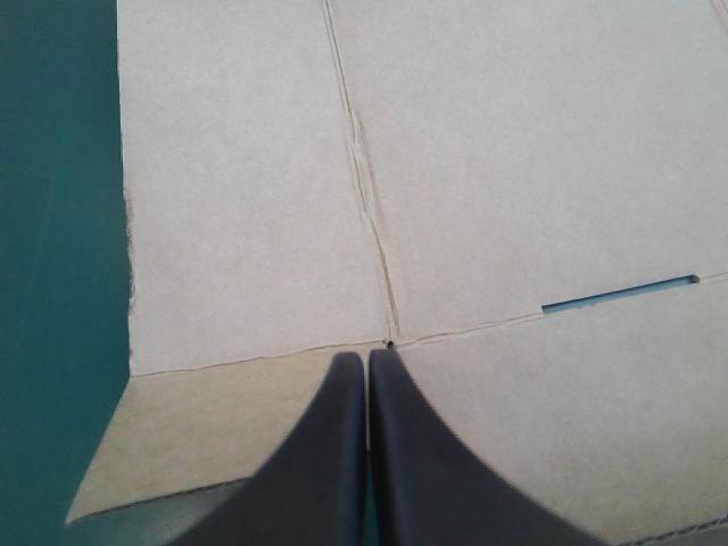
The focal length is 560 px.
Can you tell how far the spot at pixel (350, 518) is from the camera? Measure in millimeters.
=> 63mm.
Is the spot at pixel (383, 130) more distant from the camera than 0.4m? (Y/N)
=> N.
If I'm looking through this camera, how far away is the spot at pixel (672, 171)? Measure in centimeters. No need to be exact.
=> 24cm.
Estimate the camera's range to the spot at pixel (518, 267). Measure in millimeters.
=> 235mm.
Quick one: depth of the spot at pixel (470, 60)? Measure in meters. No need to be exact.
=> 0.27m.
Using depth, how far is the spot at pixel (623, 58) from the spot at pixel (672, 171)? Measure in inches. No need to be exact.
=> 2in.
